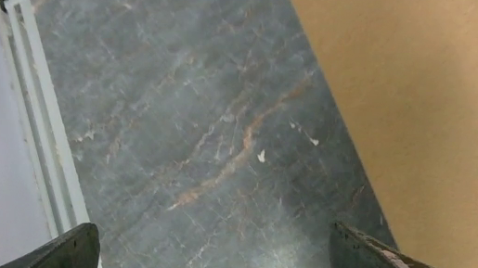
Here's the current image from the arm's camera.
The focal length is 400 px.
L/R of the white rail seen at column 40, row 142 w.r.t. gripper: left
the white rail seen at column 40, row 142 range from camera: 0.435 m
